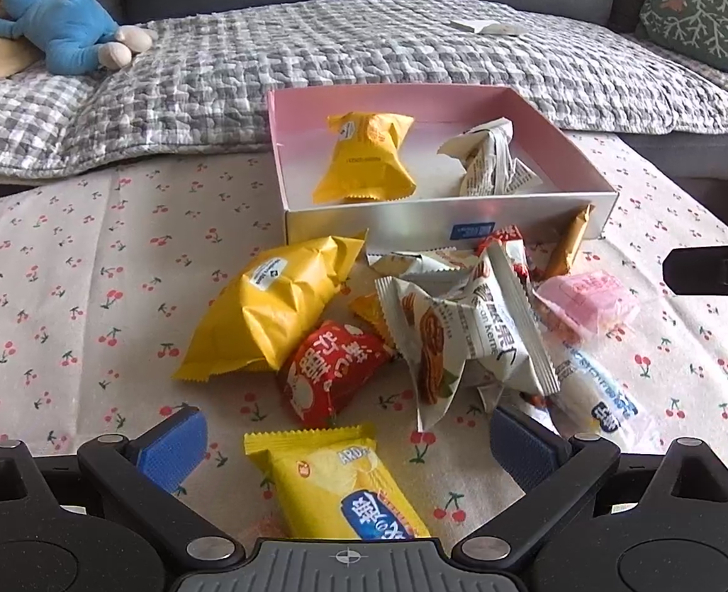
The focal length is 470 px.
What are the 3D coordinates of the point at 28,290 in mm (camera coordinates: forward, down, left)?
(286, -5, 250)

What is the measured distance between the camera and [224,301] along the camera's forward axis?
0.759 ft

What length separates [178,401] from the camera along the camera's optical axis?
23.4 centimetres

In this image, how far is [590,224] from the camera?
0.334 metres

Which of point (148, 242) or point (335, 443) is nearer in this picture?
point (335, 443)

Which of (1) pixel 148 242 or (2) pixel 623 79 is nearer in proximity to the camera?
(1) pixel 148 242

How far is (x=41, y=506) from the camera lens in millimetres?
60

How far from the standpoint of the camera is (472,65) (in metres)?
0.475

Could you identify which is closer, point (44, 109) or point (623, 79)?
point (44, 109)

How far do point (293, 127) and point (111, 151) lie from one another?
181 mm

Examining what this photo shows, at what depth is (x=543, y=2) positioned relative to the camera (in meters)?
0.861

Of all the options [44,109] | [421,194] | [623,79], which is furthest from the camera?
[623,79]

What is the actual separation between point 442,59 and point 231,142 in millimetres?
250

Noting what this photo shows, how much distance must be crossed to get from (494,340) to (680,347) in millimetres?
171

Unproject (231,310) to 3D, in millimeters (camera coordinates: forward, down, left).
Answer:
(223, 7, 65)

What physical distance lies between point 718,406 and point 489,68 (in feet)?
1.368

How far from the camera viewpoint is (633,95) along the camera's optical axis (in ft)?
1.690

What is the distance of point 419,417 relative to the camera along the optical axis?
0.689 ft

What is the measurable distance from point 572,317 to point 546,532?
17.2cm

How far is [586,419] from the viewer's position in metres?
0.204

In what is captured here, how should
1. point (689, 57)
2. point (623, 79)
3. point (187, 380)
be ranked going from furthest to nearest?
point (689, 57) → point (623, 79) → point (187, 380)

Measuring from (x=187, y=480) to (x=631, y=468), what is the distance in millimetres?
192

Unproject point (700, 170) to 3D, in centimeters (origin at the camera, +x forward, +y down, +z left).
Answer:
(62.2, -21.0, -56.9)
